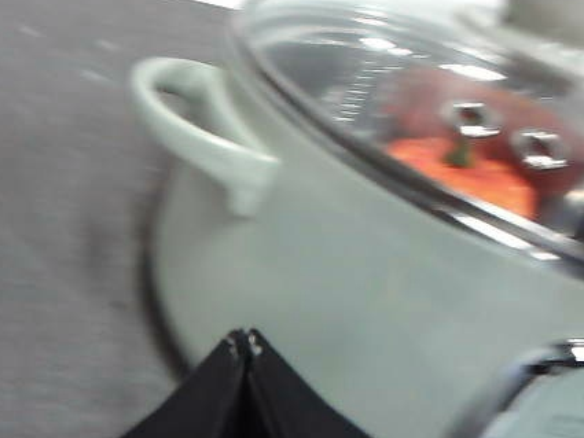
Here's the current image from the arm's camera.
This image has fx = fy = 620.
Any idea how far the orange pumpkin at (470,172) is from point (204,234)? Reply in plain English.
My estimate is 5.3in.

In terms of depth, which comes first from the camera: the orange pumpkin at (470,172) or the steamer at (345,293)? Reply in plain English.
That's the steamer.

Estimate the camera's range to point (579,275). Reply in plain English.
Point (579,275) sits about 6.9in away.

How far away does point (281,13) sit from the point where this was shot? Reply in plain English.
I'd say 11.7in.

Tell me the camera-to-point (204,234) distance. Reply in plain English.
Approximately 9.4in.

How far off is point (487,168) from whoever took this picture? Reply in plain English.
The camera is 12.0in from point (487,168).

